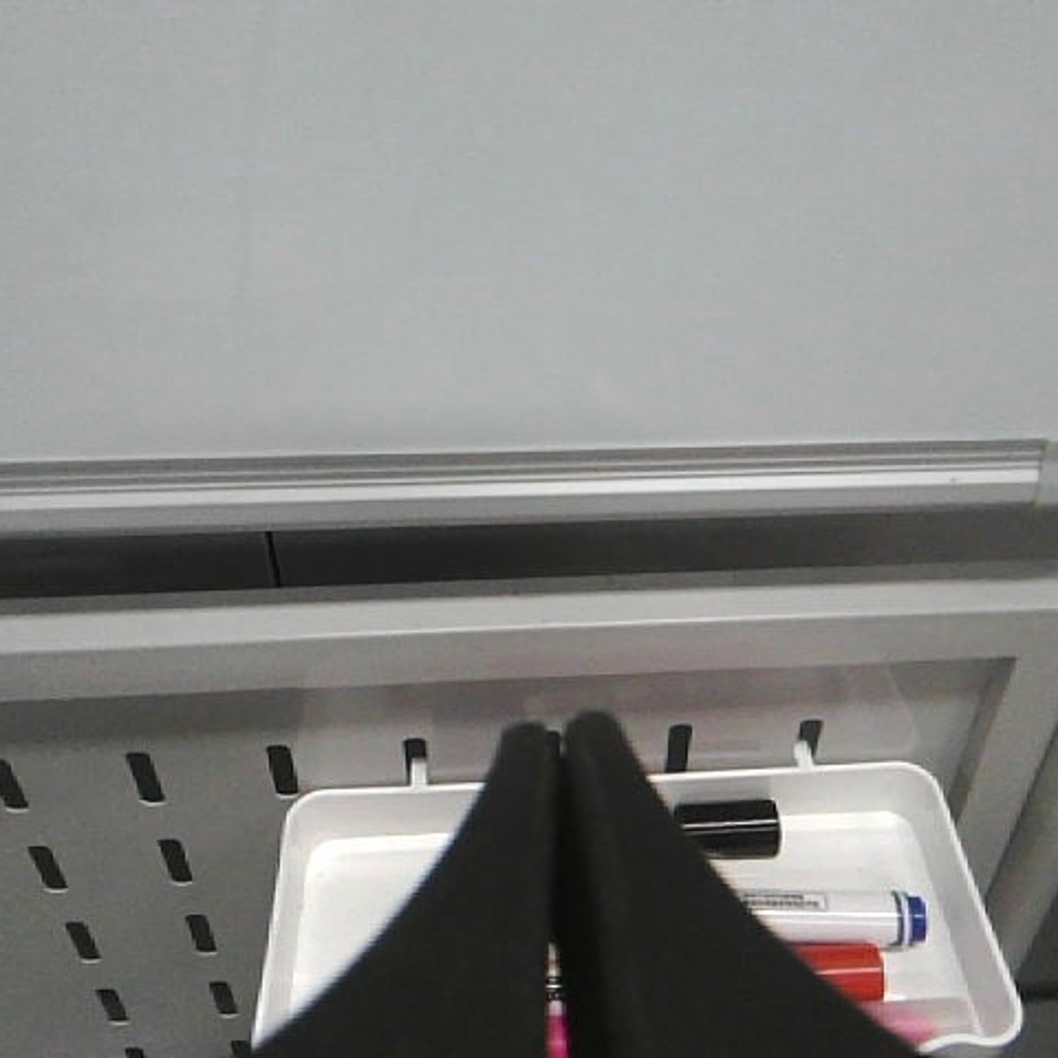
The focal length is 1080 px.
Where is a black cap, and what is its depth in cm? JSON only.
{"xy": [732, 827], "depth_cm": 33.2}
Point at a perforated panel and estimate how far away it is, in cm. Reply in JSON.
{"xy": [102, 862], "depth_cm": 34.6}
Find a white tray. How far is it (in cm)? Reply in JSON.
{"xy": [970, 929], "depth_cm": 30.4}
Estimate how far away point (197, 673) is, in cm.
28.3
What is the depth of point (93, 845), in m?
0.340
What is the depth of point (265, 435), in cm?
24.4
